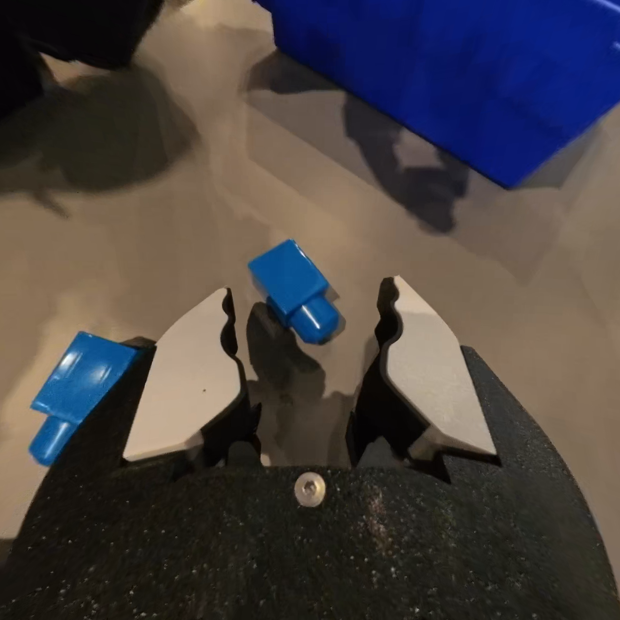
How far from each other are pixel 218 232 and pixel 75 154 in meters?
0.13

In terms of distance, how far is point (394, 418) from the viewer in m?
0.07

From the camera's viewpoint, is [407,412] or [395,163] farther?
[395,163]

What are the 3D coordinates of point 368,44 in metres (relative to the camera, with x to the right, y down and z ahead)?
(0.046, -0.210, 0.206)

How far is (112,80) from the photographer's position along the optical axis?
229 millimetres

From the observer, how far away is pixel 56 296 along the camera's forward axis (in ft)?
0.54

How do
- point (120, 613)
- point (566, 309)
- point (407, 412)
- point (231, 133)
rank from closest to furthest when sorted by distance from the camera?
point (120, 613)
point (407, 412)
point (566, 309)
point (231, 133)

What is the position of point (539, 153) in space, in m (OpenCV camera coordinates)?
(0.166, -0.113, 0.188)

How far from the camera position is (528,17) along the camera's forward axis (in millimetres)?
144

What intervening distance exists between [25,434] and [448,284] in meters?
0.27

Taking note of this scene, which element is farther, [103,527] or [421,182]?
[421,182]

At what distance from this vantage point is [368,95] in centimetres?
23.7

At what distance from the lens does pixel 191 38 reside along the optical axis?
255 millimetres

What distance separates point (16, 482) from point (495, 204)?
1.189 ft

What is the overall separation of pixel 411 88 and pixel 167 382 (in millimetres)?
270

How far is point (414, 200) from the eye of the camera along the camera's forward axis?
213mm

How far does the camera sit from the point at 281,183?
208 mm

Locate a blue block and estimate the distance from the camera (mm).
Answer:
(291,291), 145 mm
